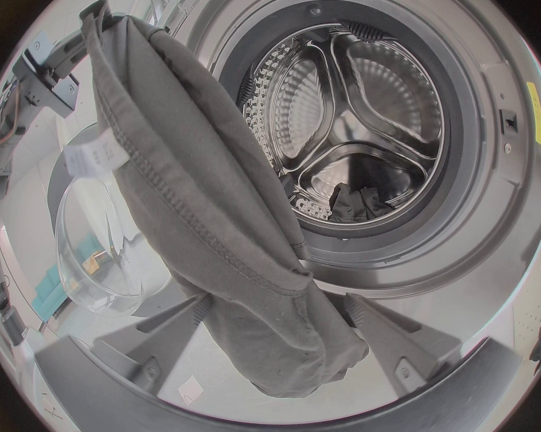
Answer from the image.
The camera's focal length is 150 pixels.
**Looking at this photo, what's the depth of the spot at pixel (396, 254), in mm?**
139

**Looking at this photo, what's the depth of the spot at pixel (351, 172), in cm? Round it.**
39

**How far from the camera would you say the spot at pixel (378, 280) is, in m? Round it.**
0.17

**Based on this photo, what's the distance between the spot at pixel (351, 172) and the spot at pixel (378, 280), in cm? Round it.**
31

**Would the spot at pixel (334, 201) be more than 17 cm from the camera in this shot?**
yes

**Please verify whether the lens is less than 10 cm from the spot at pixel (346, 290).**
no

